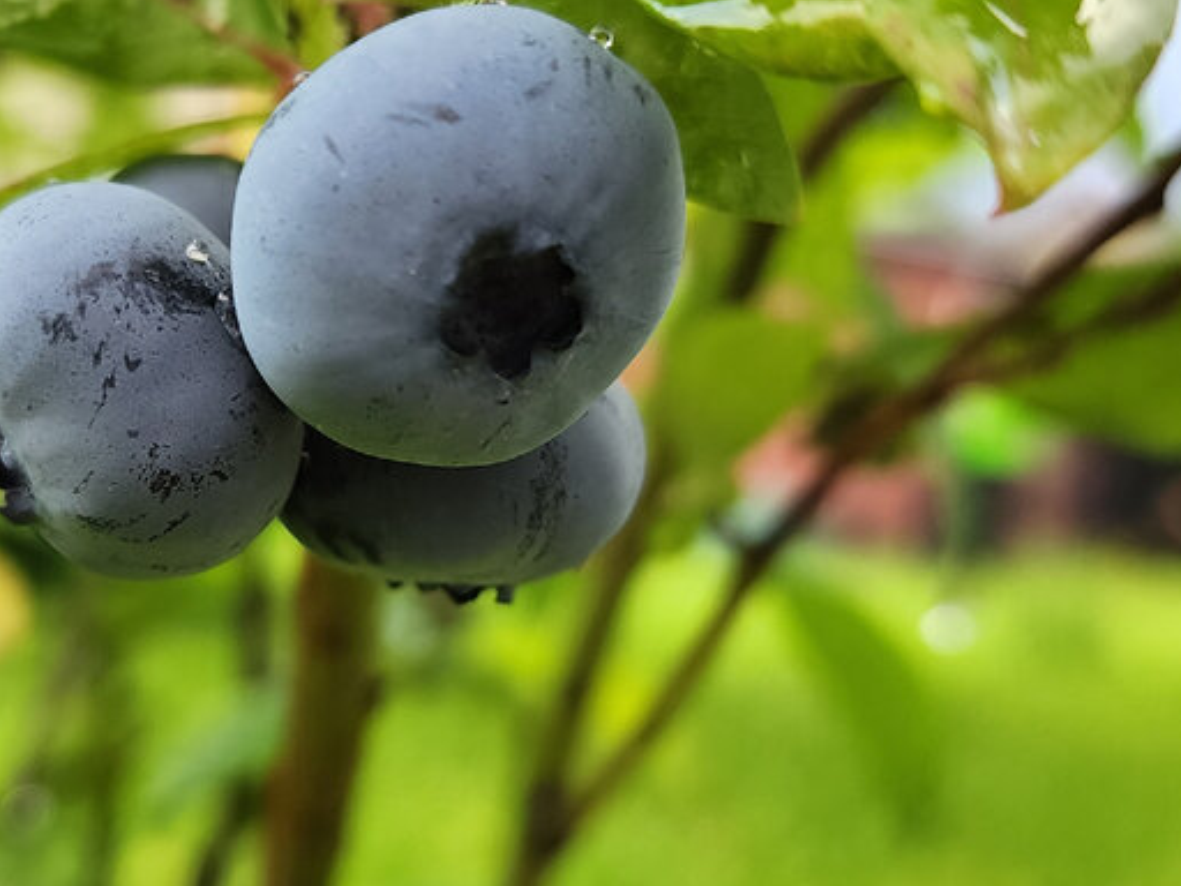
camera-to-blueberry located at 455,234 distance (cm) = 8.3
Euclidean the ripe blueberry cluster located at 344,319–point 600,266 (cm) = 0.9
Euclidean the blueberry located at 455,234–point 559,308 (cm) = 0.4
